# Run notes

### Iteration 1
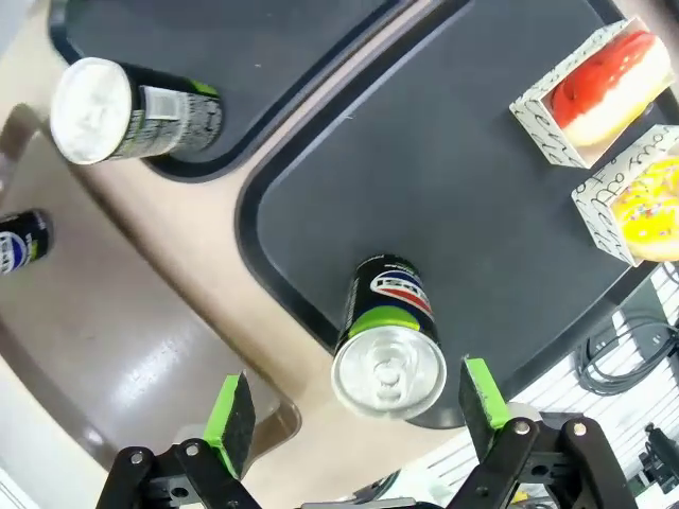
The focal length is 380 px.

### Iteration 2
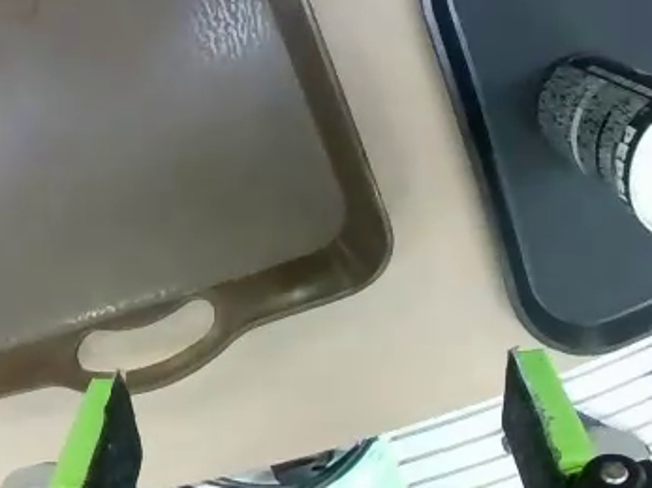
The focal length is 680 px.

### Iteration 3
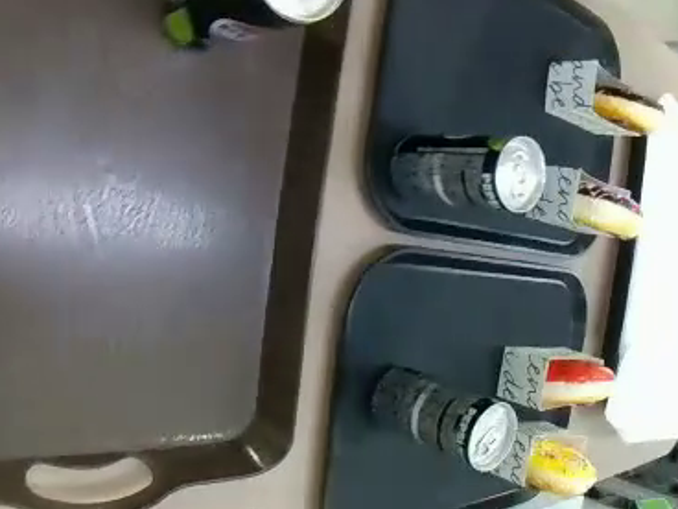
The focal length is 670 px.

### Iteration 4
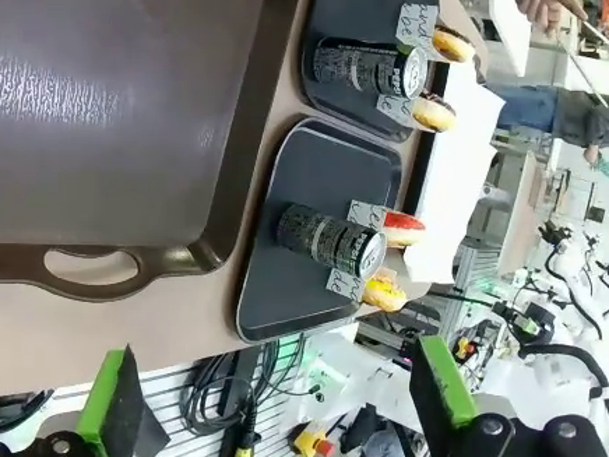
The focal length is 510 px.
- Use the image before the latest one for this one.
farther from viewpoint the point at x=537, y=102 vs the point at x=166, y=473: the point at x=537, y=102
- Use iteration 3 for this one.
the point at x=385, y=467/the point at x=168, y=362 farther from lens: the point at x=385, y=467
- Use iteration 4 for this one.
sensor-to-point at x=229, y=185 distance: 45.5 centimeters
